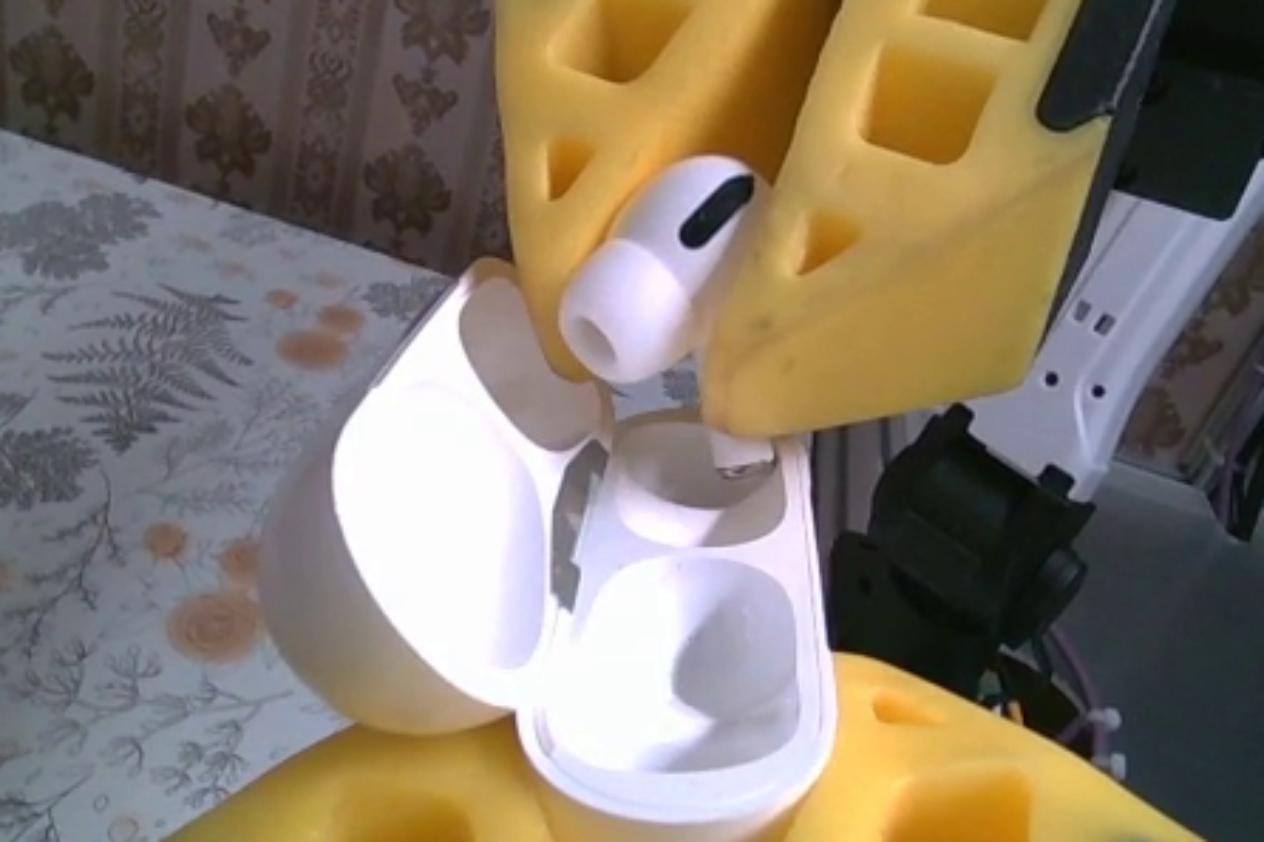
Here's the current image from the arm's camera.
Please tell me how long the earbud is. approximately 2.2 cm
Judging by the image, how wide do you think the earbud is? approximately 1.1 cm
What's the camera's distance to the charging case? approximately 8.1 cm
